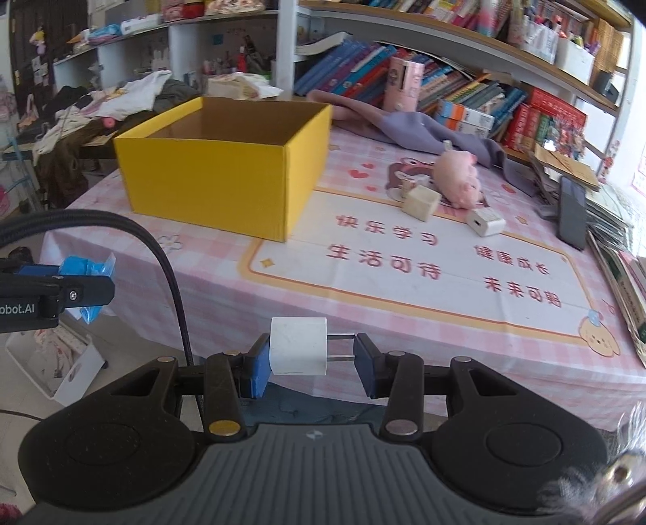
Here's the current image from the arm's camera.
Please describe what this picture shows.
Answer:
A black robotic gripper holds a white plug charger in front of a table with a pink checked cover, on which sit an open yellow box, a pink pig figure and two small pale blocks, with crowded bookshelves behind.
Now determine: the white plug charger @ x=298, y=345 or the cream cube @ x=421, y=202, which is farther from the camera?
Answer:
the cream cube
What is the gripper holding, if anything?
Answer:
A white plug charger
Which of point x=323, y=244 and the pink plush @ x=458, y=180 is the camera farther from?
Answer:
the pink plush @ x=458, y=180
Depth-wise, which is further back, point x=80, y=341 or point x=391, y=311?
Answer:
point x=80, y=341
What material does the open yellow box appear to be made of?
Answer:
Cardboard
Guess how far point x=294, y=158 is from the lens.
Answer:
29.4 centimeters
